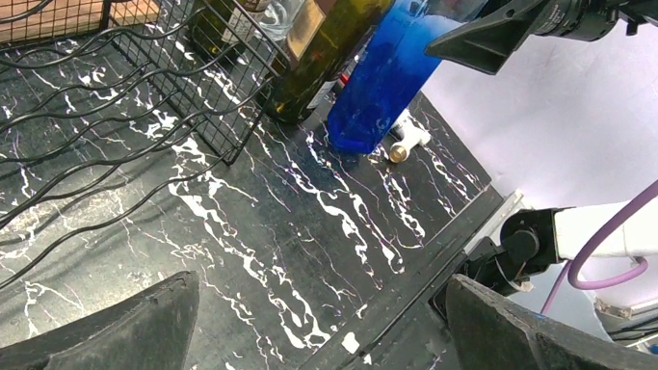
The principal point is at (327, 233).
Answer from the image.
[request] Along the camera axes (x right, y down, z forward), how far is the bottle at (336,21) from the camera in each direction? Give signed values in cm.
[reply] (0.9, -21.1, 41.2)
